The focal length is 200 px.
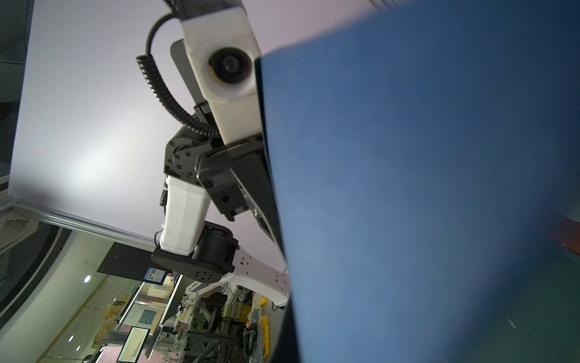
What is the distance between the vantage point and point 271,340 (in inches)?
31.65

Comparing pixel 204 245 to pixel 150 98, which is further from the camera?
pixel 150 98

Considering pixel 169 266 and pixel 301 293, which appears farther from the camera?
pixel 169 266

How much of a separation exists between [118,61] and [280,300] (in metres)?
0.742

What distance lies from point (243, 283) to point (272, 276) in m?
0.081

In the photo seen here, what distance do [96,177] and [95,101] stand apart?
21.8cm

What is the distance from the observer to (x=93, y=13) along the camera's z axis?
0.516 meters

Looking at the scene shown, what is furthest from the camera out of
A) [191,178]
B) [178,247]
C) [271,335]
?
[271,335]

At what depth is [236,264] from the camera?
0.437 metres

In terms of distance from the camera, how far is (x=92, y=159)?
62.1 centimetres

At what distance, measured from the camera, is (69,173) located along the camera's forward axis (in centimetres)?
62.8

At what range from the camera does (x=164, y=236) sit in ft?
1.080

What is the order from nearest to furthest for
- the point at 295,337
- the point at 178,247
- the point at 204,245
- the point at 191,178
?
the point at 295,337, the point at 191,178, the point at 178,247, the point at 204,245

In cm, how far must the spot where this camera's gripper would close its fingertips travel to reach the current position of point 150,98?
70.3

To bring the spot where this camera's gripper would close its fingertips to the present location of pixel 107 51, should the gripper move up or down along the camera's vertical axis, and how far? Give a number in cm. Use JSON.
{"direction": "up", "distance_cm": 37.3}

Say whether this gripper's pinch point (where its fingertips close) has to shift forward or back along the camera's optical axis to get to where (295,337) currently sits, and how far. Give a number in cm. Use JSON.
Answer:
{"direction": "back", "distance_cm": 2.8}

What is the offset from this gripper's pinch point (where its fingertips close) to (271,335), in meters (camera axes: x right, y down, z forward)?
(-0.091, 0.532, 0.723)

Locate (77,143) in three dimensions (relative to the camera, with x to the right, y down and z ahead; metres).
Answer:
(-0.646, -0.103, 0.602)

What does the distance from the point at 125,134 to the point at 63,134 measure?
0.167 metres

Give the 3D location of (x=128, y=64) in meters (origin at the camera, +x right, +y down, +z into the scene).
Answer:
(-0.457, -0.299, 0.559)

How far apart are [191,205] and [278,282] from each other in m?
0.330

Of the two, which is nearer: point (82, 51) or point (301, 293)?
point (301, 293)

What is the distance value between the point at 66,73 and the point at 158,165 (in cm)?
30.5

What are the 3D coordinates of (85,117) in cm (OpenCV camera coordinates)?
(-60.1, -16.9, 58.4)

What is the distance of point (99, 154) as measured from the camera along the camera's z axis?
0.619m

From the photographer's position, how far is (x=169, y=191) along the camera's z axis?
11.03 inches

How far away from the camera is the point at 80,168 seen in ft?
2.056
